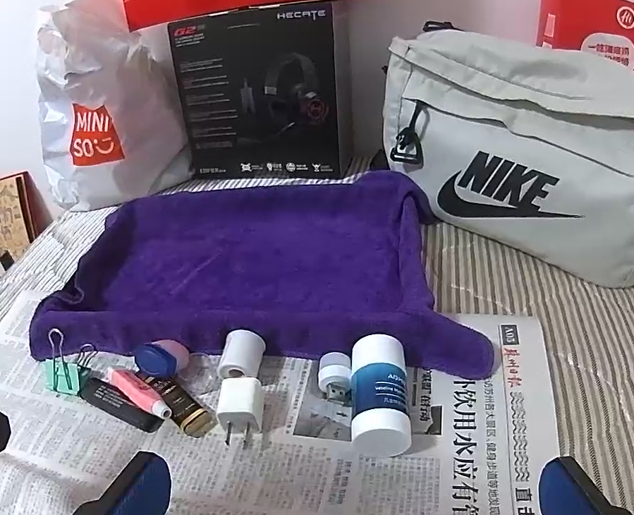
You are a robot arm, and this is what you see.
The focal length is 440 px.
The depth of pixel [420, 31] is 502 mm.
The depth of pixel [261, 468] is 244 mm.
The depth of pixel [564, 201] is 338 mm.
The depth of the plug at [239, 401] is 261 mm.
The depth of pixel [194, 215] is 484 mm.
The depth of pixel [543, 386] is 261 mm.
Between pixel [294, 489] and pixel [301, 275], the more distant from the lens is pixel [301, 275].
The direct distance between the plug at [239, 401] and pixel [294, 489] works out to 66 mm.
